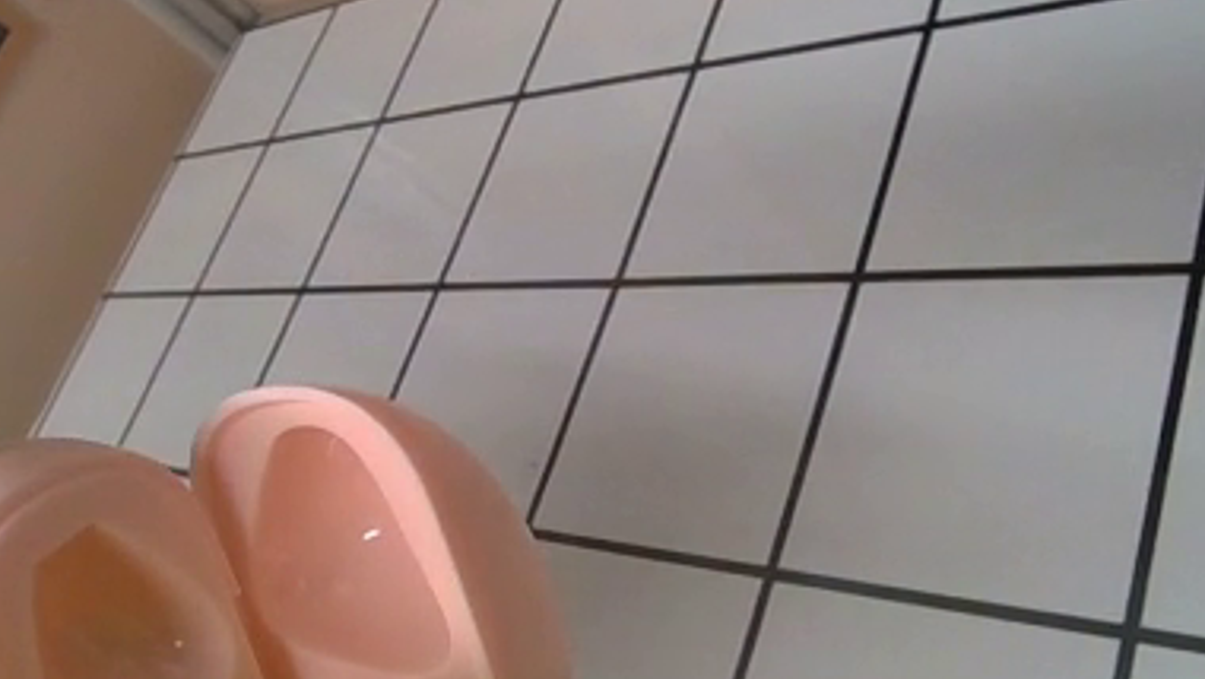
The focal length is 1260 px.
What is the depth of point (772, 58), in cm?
47.6
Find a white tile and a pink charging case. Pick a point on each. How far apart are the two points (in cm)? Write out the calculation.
White tile: at (984, 455), depth: about 34.0 cm
Pink charging case: at (96, 661), depth: about 8.2 cm
Difference across the image: about 15.9 cm
Depth difference = 34.0 - 8.2 = 25.8 cm
Distance = sqrt(difference across the image^2 + depth difference^2) = sqrt(15.9^2 + 25.8^2) = 30.3 cm
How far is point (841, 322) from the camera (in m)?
0.394
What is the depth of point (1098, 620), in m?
0.300
